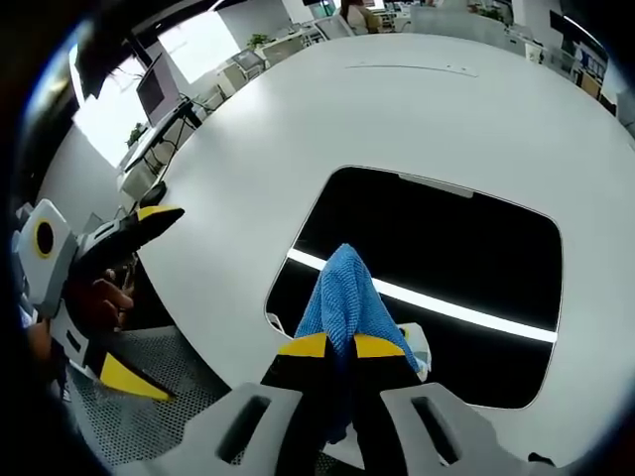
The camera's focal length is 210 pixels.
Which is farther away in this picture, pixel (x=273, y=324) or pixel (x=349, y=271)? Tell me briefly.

Pixel (x=273, y=324) is more distant.

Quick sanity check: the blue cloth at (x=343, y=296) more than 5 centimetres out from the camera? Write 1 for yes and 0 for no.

1

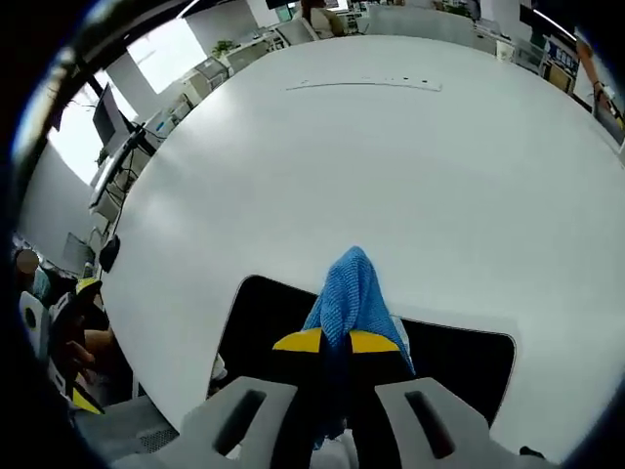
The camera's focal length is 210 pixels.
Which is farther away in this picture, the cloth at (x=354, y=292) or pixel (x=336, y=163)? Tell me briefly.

Pixel (x=336, y=163) is more distant.

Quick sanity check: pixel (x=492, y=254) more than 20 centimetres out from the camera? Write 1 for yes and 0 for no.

0

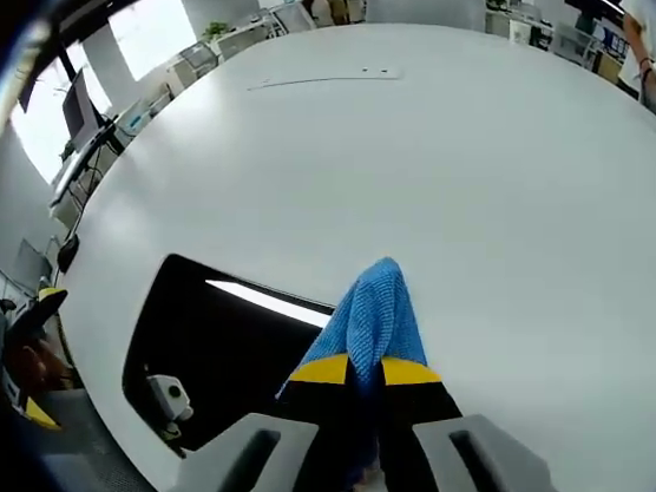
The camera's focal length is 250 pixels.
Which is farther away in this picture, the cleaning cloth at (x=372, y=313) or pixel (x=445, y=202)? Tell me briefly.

Pixel (x=445, y=202) is more distant.

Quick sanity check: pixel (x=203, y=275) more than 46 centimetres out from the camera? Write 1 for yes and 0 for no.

0

